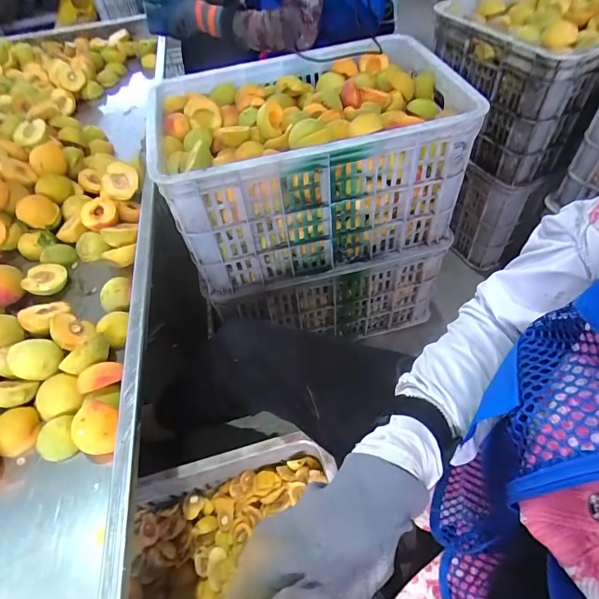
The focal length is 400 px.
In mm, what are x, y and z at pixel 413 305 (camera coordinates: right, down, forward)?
(262, 14, 926)

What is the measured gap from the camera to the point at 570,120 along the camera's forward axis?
775 millimetres

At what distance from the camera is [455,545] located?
332 mm

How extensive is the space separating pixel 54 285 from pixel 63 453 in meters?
0.260

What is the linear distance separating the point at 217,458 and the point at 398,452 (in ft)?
1.272

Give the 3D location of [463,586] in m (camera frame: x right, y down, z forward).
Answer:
(0.130, 0.228, 0.318)

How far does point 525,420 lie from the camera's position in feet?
0.790

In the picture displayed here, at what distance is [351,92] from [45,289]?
0.561 metres

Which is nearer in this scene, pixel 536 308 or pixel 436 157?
pixel 536 308

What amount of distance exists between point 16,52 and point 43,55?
0.274 feet

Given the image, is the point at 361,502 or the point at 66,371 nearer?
the point at 361,502

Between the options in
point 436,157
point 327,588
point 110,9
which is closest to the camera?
point 327,588

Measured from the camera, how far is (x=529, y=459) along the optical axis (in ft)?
0.773

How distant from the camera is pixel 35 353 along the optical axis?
0.519m

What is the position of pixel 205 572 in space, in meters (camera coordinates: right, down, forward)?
(-0.133, 0.384, 0.564)

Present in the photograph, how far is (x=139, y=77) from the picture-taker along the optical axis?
0.941m

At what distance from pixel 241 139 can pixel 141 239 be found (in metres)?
0.217

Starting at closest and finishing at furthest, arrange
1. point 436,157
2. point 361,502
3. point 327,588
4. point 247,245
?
point 327,588
point 361,502
point 436,157
point 247,245

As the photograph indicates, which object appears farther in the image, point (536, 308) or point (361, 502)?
point (536, 308)

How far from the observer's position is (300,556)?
0.714 feet

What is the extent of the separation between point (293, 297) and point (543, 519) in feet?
1.979

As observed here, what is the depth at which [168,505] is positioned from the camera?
61.8cm

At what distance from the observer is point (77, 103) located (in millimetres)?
945
